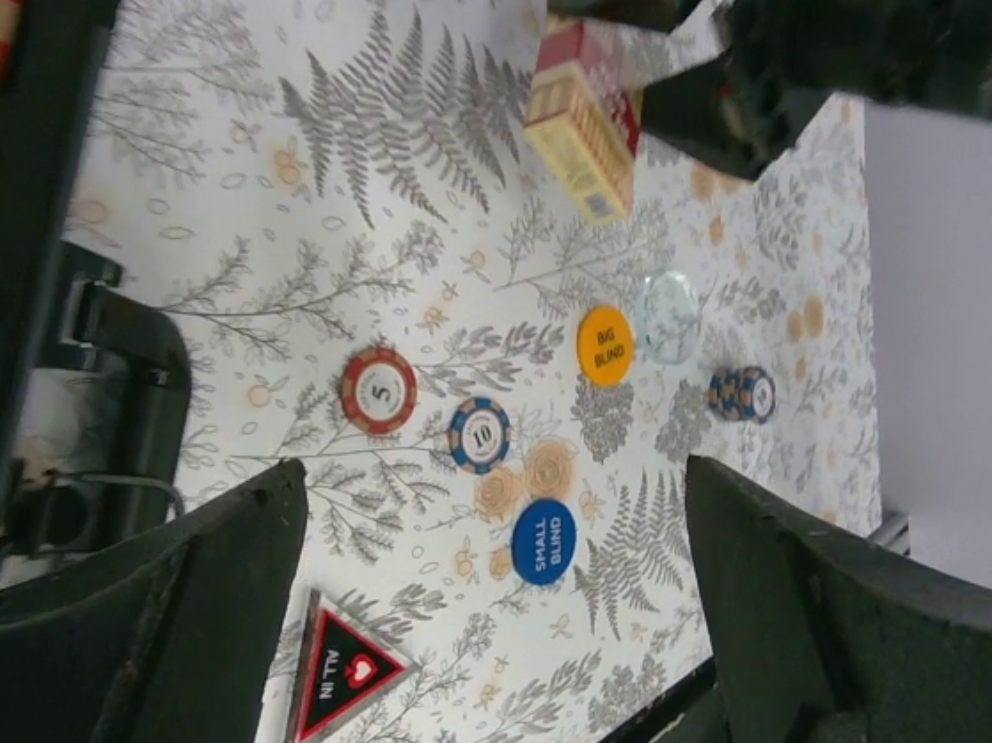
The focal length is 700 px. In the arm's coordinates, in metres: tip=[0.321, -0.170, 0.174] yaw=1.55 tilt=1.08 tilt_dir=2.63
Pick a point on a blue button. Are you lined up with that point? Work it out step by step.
Blue button: pixel (545, 536)
Going straight down, the gripper lands at: (218, 445)
Offset right in the picture ≈ 0.182 m
Offset up in the picture ≈ -0.058 m
Picture right, in the arm's axes = (cos(yaw), sin(yaw)) = (cos(1.55), sin(1.55)) = (0.021, 1.000)
Picture up, in the arm's axes = (-sin(yaw), cos(yaw)) = (-1.000, 0.021)
Move = offset right × picture right + offset up × picture up = 0.182 × (0.021, 1.000) + (-0.058) × (-1.000, 0.021) = (0.062, 0.181) m
Target = tip + move = (0.321, -0.170) + (0.062, 0.181) = (0.383, 0.011) m
Distance to move = √(0.062² + 0.181²) = 0.191 m
Lined up (within 0.02 m)? 0.191 ≥ 0.02, so no
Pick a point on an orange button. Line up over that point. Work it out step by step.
Orange button: pixel (604, 332)
Going straight down, the gripper lands at: (218, 445)
Offset right in the picture ≈ 0.231 m
Offset up in the picture ≈ 0.061 m
Picture right, in the arm's axes = (cos(yaw), sin(yaw)) = (cos(1.55), sin(1.55)) = (0.021, 1.000)
Picture up, in the arm's axes = (-sin(yaw), cos(yaw)) = (-1.000, 0.021)
Move = offset right × picture right + offset up × picture up = 0.231 × (0.021, 1.000) + 0.061 × (-1.000, 0.021) = (-0.056, 0.232) m
Target = tip + move = (0.321, -0.170) + (-0.056, 0.232) = (0.265, 0.062) m
Distance to move = √((-0.056)² + 0.232²) = 0.239 m
Lined up before the move (within 0.02 m)? 0.239 ≥ 0.02, so no
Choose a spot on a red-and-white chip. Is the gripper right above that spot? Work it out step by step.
Red-and-white chip: pixel (378, 380)
Going straight down, the gripper lands at: (218, 445)
Offset right in the picture ≈ 0.071 m
Offset up in the picture ≈ 0.027 m
Picture right, in the arm's axes = (cos(yaw), sin(yaw)) = (cos(1.55), sin(1.55)) = (0.021, 1.000)
Picture up, in the arm's axes = (-sin(yaw), cos(yaw)) = (-1.000, 0.021)
Move = offset right × picture right + offset up × picture up = 0.071 × (0.021, 1.000) + 0.027 × (-1.000, 0.021) = (-0.026, 0.072) m
Target = tip + move = (0.321, -0.170) + (-0.026, 0.072) = (0.295, -0.098) m
Distance to move = √((-0.026)² + 0.072²) = 0.077 m
Lined up (within 0.02 m)? 0.077 ≥ 0.02, so no
